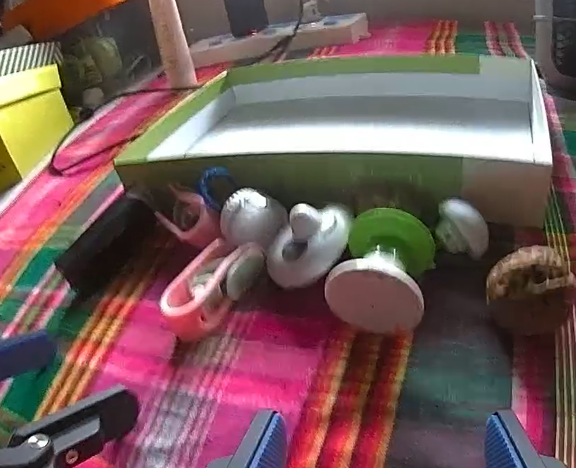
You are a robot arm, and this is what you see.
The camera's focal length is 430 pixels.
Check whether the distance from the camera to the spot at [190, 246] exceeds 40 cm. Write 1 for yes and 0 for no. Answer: 0
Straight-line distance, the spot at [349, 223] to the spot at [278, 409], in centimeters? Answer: about 7.9 cm
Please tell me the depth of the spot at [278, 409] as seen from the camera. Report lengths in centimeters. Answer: about 13.6 cm
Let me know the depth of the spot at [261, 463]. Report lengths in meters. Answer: about 0.092 m
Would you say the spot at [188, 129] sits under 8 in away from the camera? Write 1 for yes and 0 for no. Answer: 0
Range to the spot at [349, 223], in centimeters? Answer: about 17.5 cm
